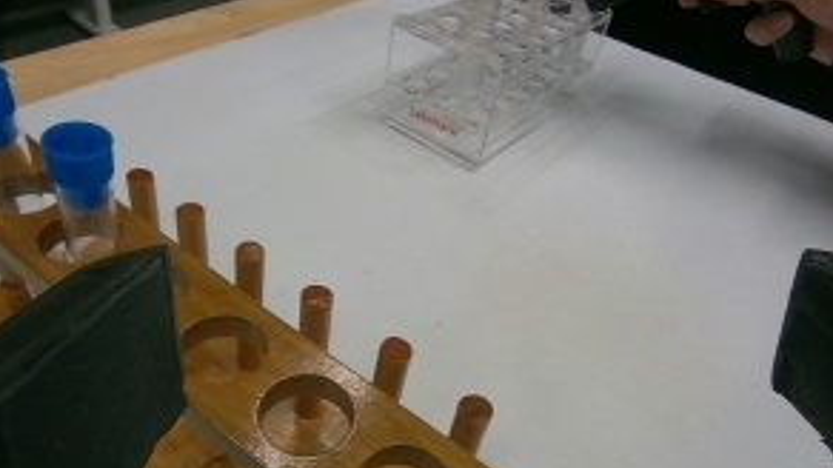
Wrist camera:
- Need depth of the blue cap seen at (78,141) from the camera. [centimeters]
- 16 cm
